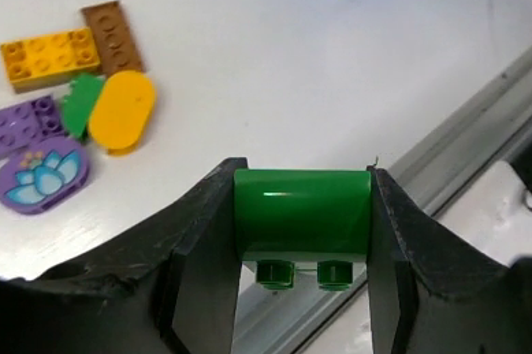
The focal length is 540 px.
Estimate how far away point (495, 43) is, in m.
0.588
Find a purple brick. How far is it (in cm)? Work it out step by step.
Location: (11, 129)
Edge pixels: (6, 108), (20, 149)
Apparent size = sqrt((20 - 6)**2 + (149 - 108)**2) = 43 px
Actual size ~ 3.2 cm
Depth = focal length * actual size / apparent size = 540 * 3.2 / 43 = 40.2 cm
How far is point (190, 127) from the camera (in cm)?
44.7
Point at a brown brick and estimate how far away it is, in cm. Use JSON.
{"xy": [112, 37], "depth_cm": 43.8}
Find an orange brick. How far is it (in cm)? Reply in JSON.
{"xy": [49, 56], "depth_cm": 39.6}
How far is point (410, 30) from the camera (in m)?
0.552
